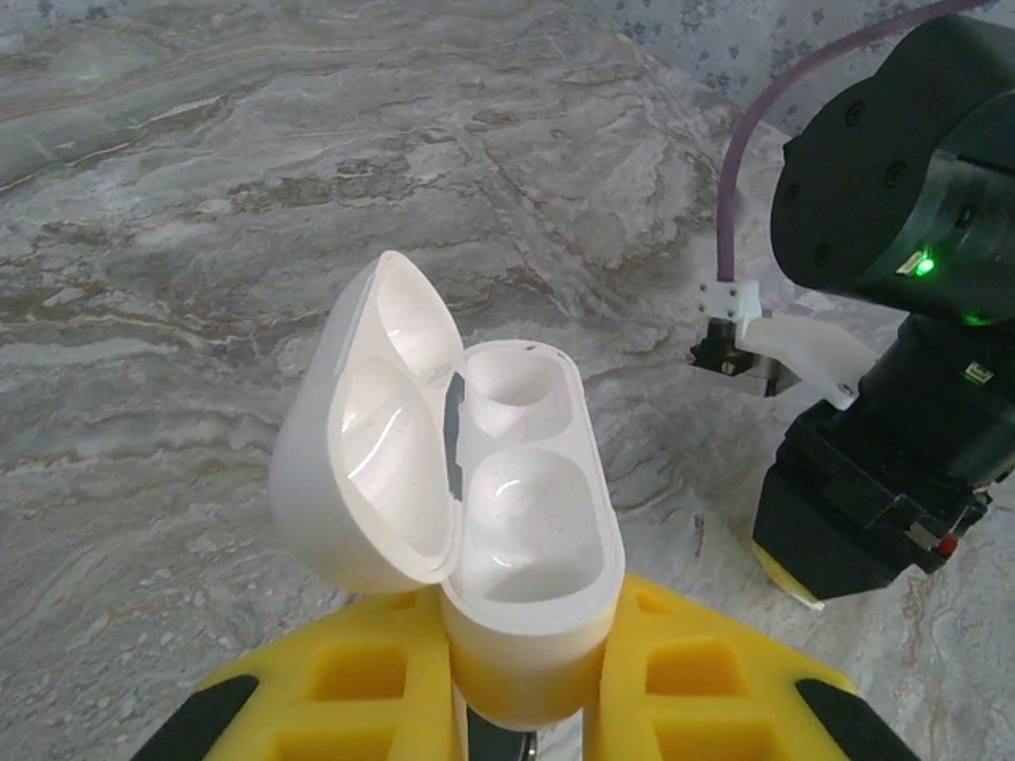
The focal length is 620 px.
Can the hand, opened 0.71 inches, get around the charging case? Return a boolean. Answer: False
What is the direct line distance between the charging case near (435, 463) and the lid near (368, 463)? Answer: 0.4 inches.
